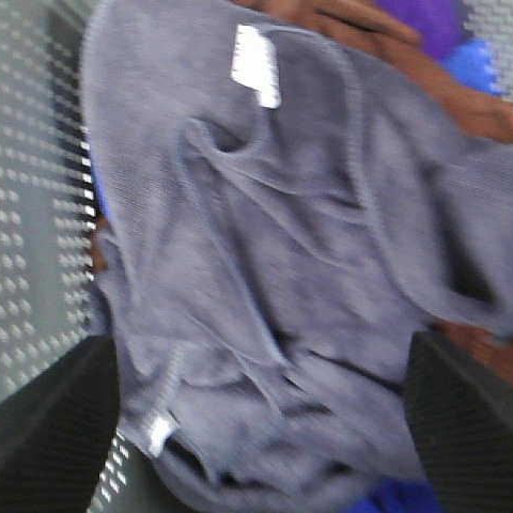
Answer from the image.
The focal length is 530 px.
> Please state the horizontal and vertical adjustment that aligns the gripper's axis with the white tag @ x=253, y=64. Give it in metres.
left: 0.000 m, up: 0.059 m
> how much do we shift the wrist sideways to center the fingers on the perforated grey basket @ x=17, y=214
Give it in metres.
left: 0.113 m
> From the tips of the fingers, how far forward along the approach axis is the white tag @ x=253, y=64, in metres?
0.147 m
> I want to know how far the perforated grey basket @ x=17, y=214 is from the camera. Give it in metres.
0.252 m
> to reach the towel @ x=283, y=246 do the jaws go right?
yep
> Tell me how much farther the gripper must advance to line up with the towel @ x=283, y=246. Give it in metres.
0.159 m
